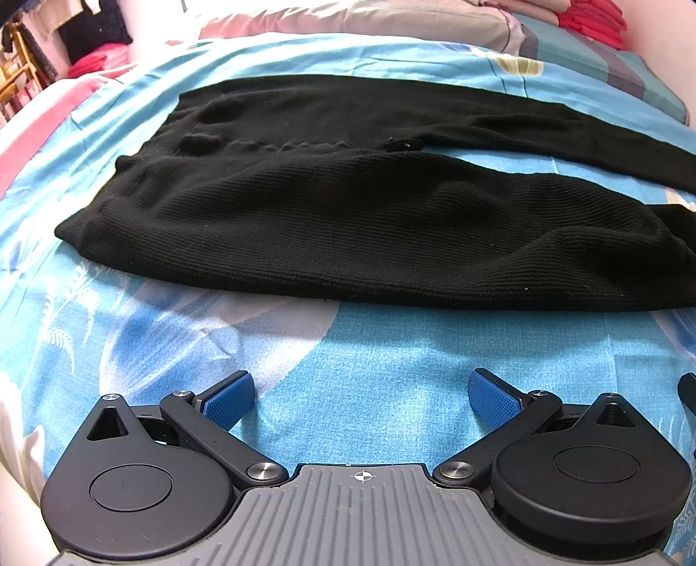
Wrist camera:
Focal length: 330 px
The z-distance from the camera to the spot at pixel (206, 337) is 16.2 centimeters.
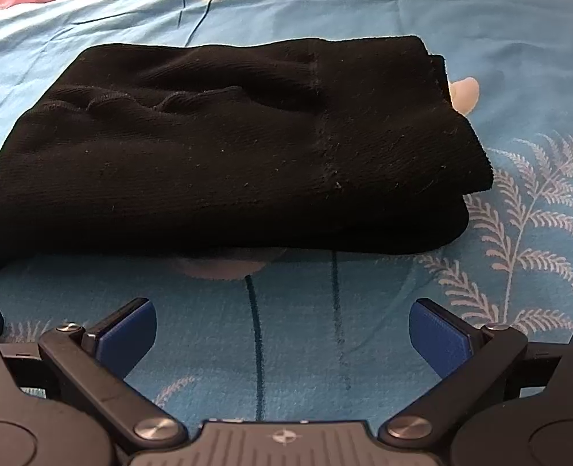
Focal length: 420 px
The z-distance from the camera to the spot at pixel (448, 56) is 32.9 centimeters.
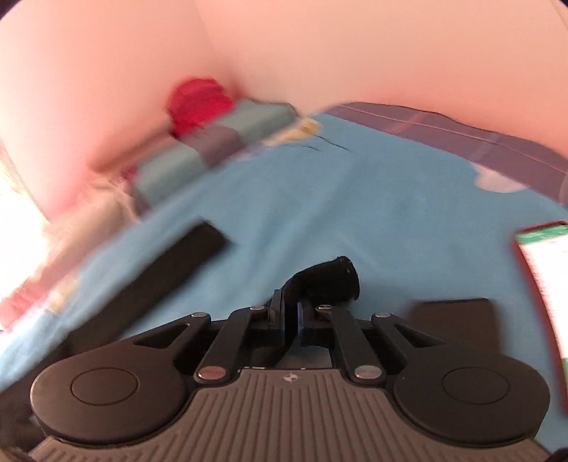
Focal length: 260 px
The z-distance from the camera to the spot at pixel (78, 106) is 98.8 centimeters.
